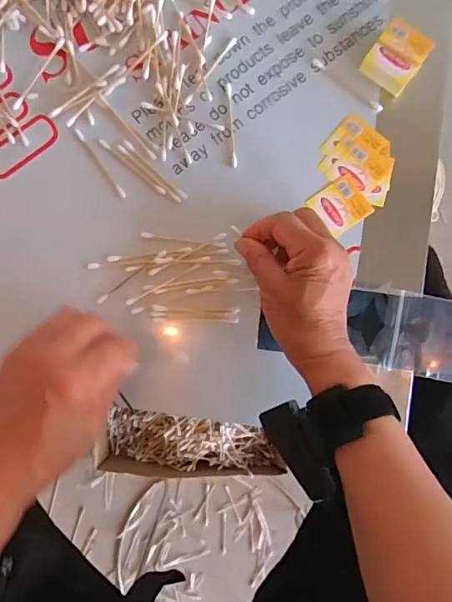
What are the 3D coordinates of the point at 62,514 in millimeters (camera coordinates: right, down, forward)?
(-282, 370, 804)

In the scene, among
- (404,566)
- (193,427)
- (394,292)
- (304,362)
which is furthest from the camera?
(193,427)

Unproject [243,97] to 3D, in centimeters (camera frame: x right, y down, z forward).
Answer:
(1.5, -17.4, 40.0)

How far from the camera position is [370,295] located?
1.287 feet

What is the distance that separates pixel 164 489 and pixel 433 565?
635 mm

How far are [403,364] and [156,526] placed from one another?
1.994ft

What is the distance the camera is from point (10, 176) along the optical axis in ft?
1.293

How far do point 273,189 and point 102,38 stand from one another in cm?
19.4

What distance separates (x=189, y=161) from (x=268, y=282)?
0.448 ft

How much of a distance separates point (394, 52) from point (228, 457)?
620 millimetres

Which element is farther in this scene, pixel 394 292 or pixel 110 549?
pixel 110 549

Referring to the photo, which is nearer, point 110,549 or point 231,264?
point 231,264

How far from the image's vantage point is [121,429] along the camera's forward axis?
809mm

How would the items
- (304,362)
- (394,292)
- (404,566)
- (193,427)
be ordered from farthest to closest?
(193,427), (394,292), (304,362), (404,566)

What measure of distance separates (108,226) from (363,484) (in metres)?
0.274

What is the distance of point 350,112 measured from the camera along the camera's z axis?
0.398m

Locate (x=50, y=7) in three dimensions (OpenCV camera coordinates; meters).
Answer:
(-0.148, -0.246, 0.391)

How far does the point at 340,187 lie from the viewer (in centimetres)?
39.4

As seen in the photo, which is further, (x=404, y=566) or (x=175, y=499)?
(x=175, y=499)

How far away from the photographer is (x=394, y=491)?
264 mm

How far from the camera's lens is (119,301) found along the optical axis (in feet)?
1.269

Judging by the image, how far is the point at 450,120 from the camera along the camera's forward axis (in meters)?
0.813

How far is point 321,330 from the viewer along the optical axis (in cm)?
31.6
